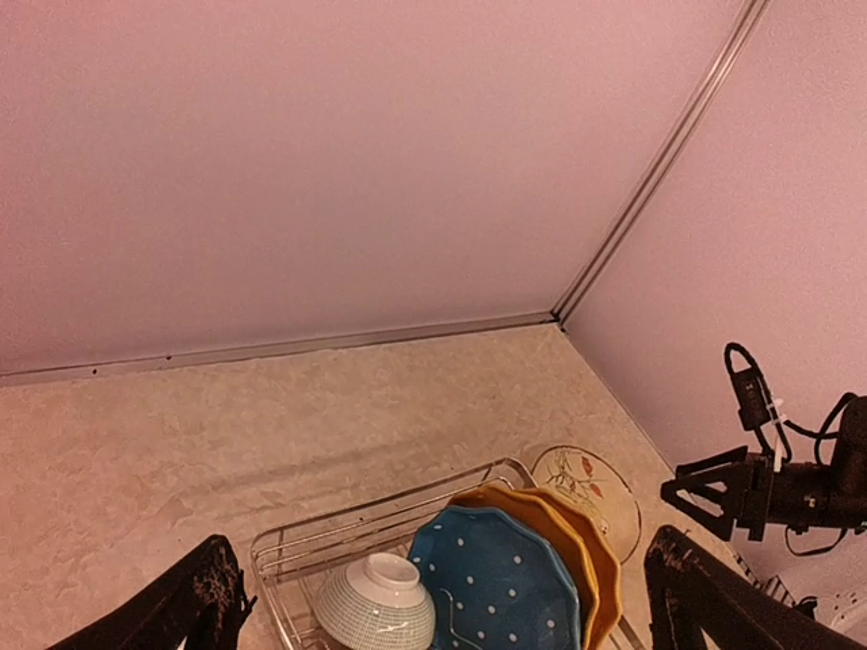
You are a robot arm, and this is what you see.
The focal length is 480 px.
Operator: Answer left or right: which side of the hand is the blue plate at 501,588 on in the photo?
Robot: Right
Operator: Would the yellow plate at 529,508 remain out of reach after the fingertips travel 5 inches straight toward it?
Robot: Yes
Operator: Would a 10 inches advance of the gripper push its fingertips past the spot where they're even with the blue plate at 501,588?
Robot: Yes
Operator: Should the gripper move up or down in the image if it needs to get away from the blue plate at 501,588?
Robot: Up
